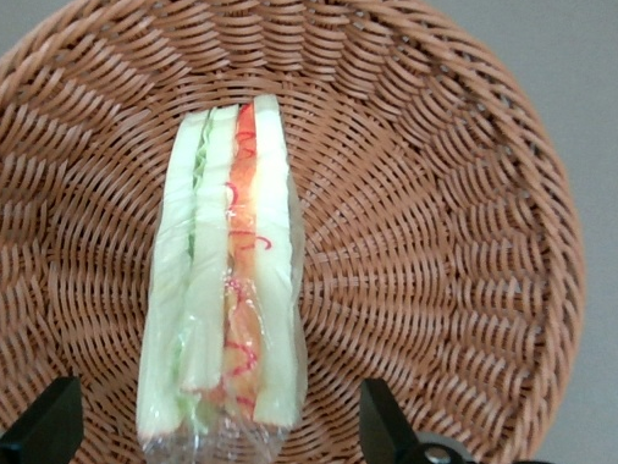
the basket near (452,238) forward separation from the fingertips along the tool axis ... 8.8 centimetres.
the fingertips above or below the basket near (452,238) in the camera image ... Below.
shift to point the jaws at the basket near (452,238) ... 11.3 centimetres right and 3.5 centimetres up.
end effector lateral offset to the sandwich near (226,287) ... 0.1 centimetres right.
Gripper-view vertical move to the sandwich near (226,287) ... Up.
